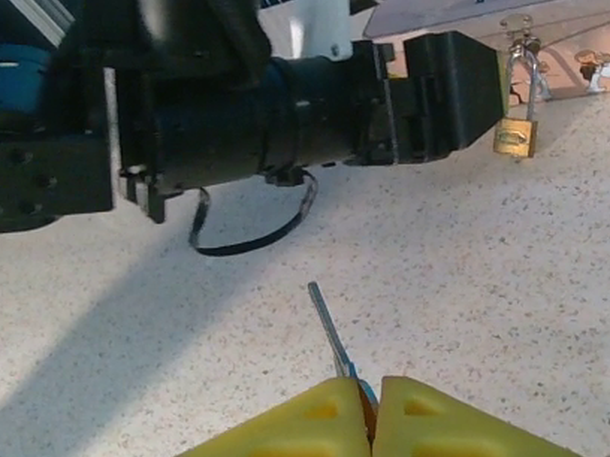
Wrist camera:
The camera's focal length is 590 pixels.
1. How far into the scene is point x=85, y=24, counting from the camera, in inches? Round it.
Its depth is about 9 inches.
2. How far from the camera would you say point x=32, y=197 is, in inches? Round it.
Around 9 inches.
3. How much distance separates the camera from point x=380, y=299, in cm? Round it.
Point x=380, y=299 sits about 39 centimeters away.
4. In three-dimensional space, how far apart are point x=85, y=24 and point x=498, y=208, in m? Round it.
approx 0.28 meters
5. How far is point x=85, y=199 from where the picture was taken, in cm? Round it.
It's 24 centimeters away.
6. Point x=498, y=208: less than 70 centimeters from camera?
Yes
